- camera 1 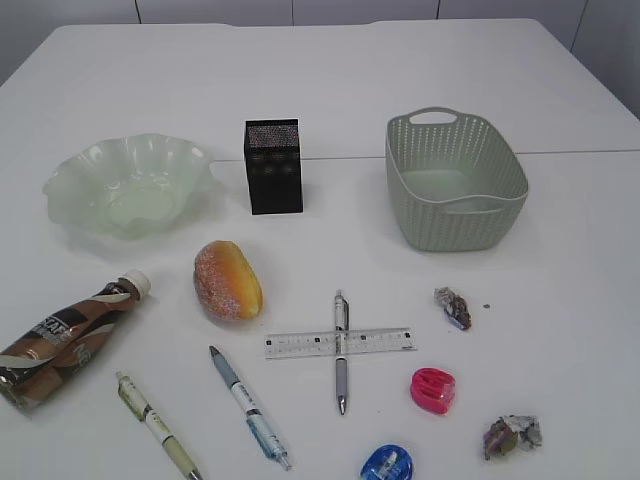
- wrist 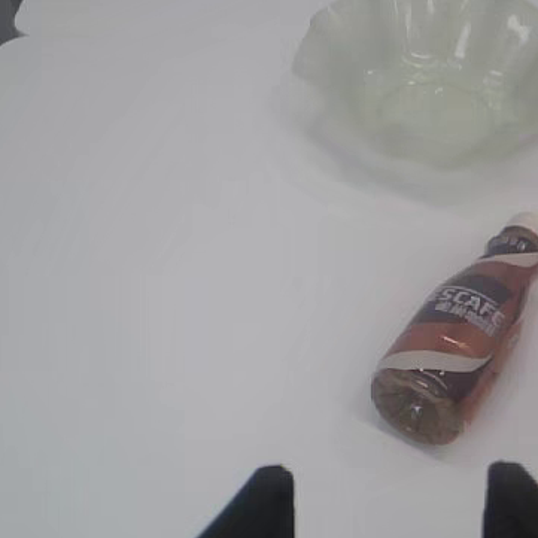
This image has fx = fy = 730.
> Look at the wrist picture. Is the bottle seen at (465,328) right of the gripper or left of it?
right
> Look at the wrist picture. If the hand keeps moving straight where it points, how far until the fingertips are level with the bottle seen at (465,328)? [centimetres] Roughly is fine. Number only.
26
